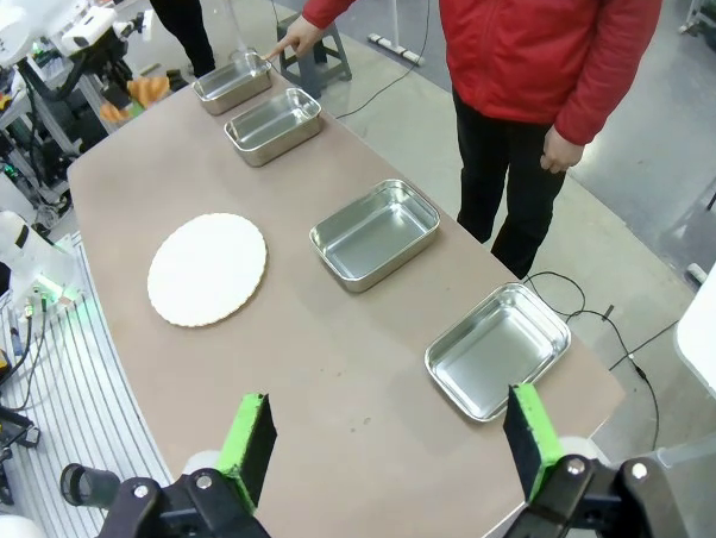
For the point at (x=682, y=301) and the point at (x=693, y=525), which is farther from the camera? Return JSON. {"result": "point at (x=682, y=301)"}
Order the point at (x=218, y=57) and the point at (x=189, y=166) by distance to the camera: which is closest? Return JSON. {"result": "point at (x=189, y=166)"}
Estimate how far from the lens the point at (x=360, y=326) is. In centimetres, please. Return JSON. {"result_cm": 63.0}
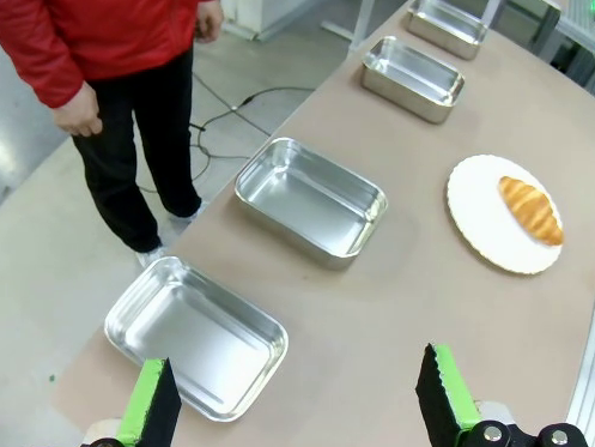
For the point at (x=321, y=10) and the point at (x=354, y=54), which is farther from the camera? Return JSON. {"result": "point at (x=321, y=10)"}
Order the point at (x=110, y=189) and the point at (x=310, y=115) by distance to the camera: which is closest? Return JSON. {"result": "point at (x=310, y=115)"}
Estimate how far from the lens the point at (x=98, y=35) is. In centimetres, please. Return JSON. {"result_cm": 64.4}
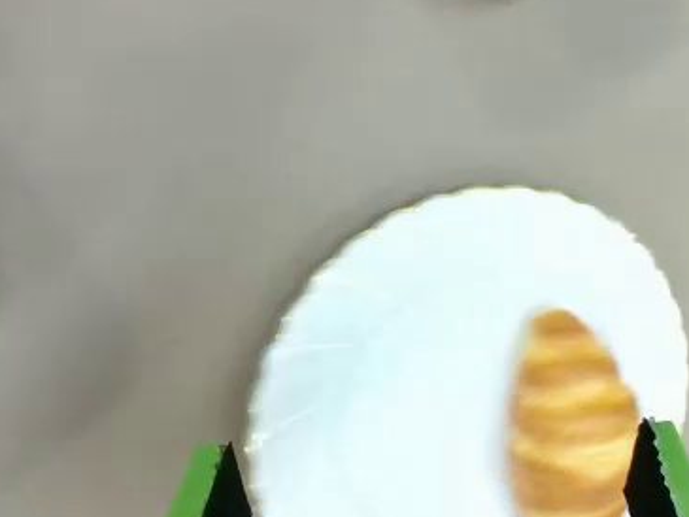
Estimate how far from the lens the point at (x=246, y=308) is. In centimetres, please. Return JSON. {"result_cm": 29.2}
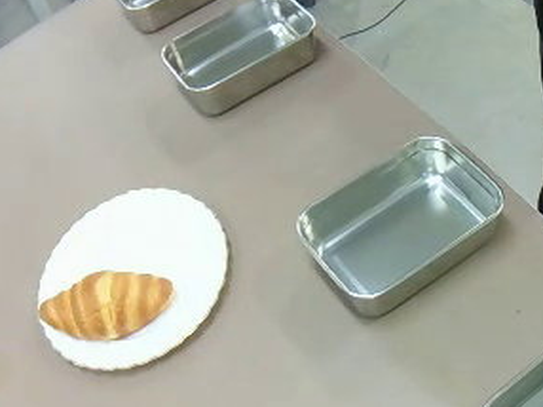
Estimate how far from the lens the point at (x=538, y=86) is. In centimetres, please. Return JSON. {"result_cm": 197.5}
